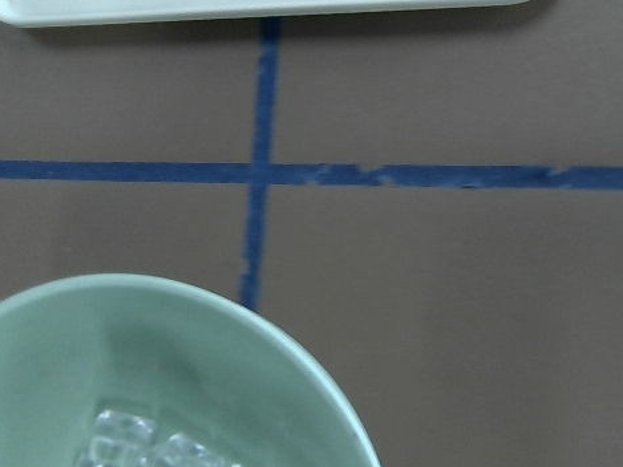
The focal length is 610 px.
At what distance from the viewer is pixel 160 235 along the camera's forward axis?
0.302 meters

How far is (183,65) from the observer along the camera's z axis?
307 millimetres

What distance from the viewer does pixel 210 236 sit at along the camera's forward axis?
0.295 metres

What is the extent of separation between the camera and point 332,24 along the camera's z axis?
290mm

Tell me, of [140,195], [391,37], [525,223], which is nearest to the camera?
[525,223]

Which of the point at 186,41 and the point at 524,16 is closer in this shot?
the point at 524,16

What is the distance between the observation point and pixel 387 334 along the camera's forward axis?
27.0 centimetres

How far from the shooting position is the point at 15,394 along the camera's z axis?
18.9 centimetres

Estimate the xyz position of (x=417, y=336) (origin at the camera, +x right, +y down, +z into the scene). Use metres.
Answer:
(0.046, 0.045, 0.267)

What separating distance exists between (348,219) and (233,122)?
0.075 m

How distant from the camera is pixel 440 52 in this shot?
0.275 m

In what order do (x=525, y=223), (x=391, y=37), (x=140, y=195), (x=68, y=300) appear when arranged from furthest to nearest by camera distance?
(x=140, y=195), (x=391, y=37), (x=525, y=223), (x=68, y=300)

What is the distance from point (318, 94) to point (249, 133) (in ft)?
0.125

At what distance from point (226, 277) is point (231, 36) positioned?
11.9cm

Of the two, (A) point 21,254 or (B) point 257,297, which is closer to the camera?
(B) point 257,297

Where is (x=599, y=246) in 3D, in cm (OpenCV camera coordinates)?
(12.0, 0.5, 25.1)

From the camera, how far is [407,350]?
267 mm

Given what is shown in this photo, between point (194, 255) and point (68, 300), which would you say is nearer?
point (68, 300)

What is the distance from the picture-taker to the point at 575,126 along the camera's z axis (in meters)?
0.258

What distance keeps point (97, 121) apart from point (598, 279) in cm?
24.9

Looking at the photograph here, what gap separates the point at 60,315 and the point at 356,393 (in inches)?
5.36

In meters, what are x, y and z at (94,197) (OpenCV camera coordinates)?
(-0.109, -0.018, 0.313)
